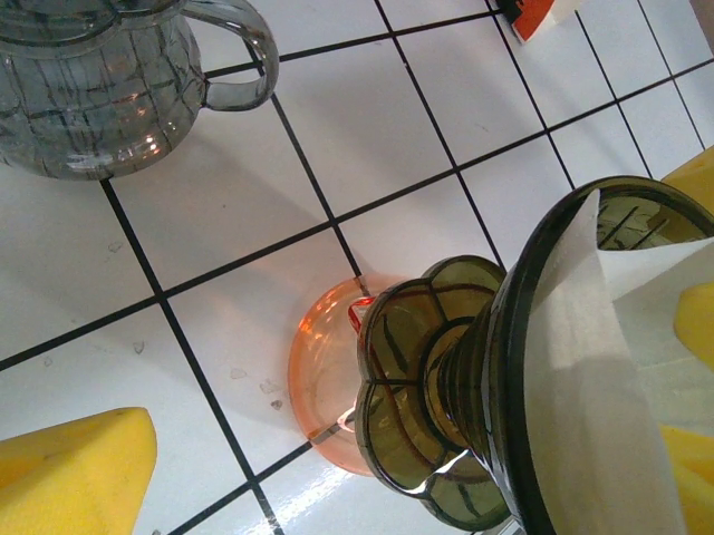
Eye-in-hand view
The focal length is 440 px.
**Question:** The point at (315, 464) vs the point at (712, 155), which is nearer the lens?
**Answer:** The point at (712, 155)

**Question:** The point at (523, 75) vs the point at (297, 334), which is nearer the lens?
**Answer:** The point at (297, 334)

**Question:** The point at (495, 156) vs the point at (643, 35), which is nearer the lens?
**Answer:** The point at (495, 156)

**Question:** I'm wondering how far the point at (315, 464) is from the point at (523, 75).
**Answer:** 12.4 inches

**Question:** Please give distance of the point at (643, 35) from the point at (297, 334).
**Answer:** 17.4 inches

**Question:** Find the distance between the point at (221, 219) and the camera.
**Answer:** 8.9 inches

